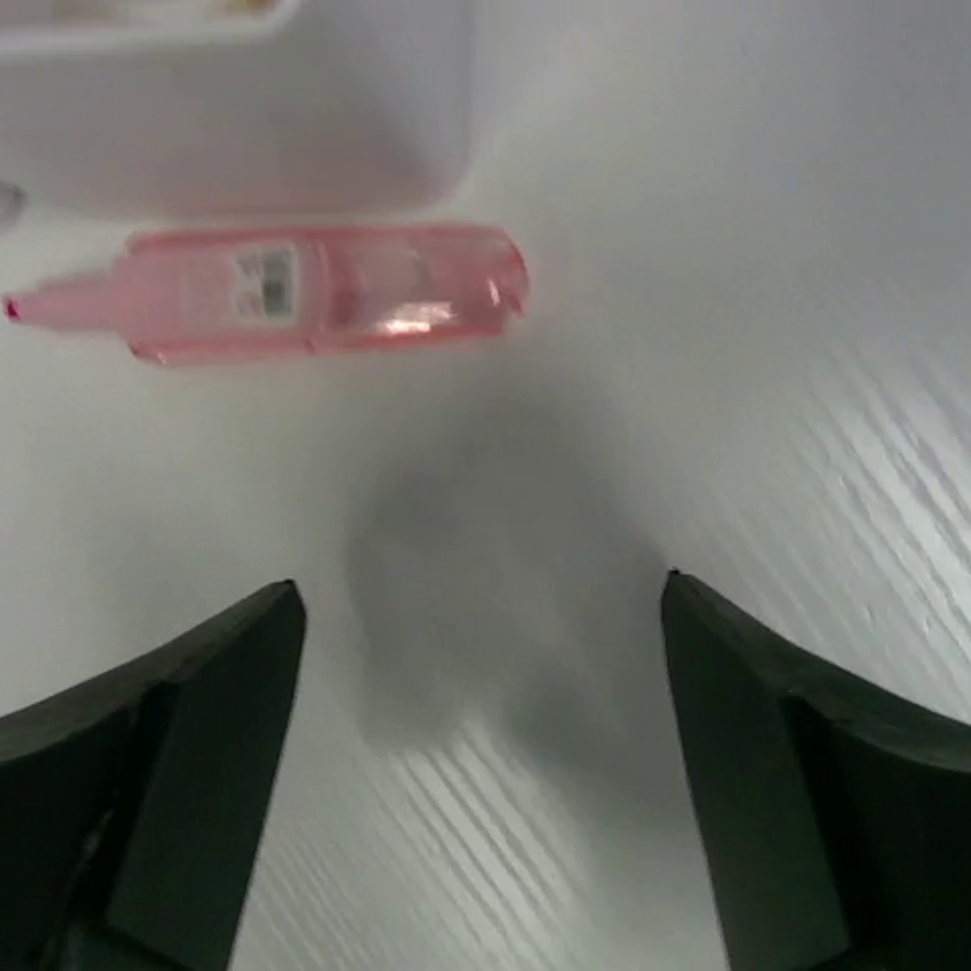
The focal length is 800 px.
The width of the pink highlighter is 26mm.
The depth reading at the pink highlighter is 162mm.
